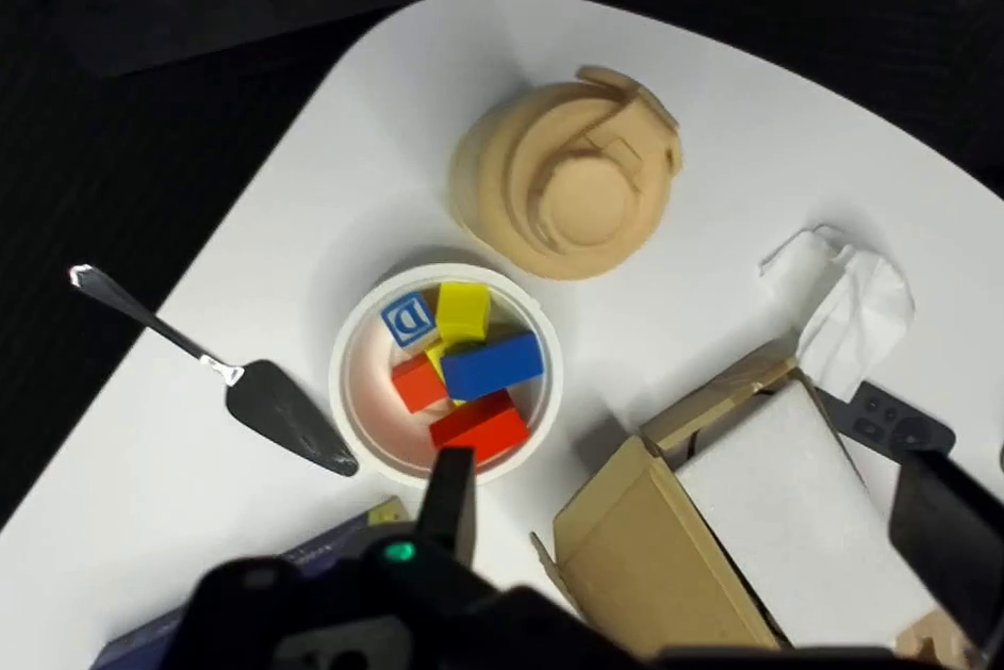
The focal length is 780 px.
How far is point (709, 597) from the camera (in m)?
0.586
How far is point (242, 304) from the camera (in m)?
0.541
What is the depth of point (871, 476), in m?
0.663
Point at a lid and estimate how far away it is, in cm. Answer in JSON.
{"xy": [592, 168], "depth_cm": 30.6}
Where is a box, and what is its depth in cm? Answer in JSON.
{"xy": [124, 669], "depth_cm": 54.3}
